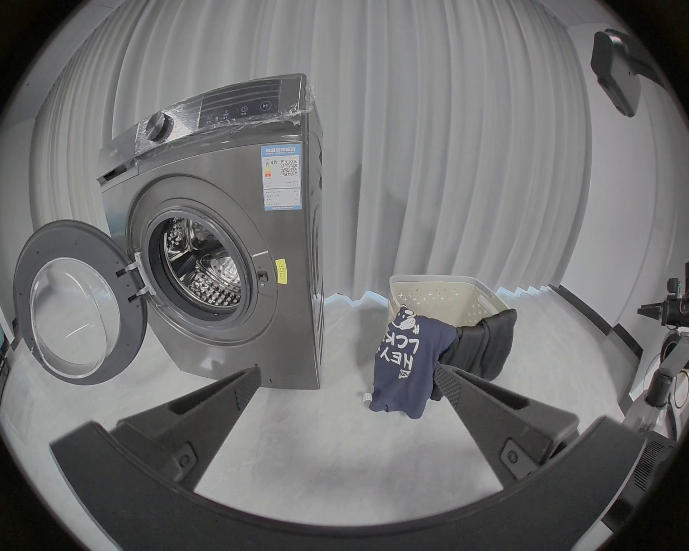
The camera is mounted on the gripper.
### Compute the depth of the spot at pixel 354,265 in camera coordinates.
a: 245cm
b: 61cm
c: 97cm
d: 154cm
c

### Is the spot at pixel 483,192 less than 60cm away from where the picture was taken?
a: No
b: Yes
a

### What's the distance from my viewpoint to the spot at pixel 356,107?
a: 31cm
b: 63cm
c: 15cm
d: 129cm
b

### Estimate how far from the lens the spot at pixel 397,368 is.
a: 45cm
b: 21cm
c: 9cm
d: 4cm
a

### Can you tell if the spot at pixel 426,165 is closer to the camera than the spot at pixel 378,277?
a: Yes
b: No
a

